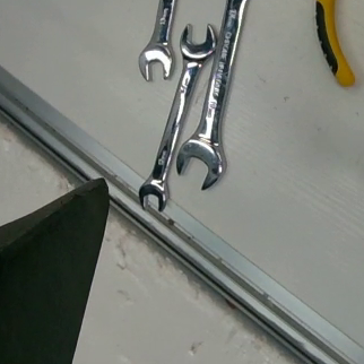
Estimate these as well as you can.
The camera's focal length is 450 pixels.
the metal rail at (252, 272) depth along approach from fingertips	53 millimeters
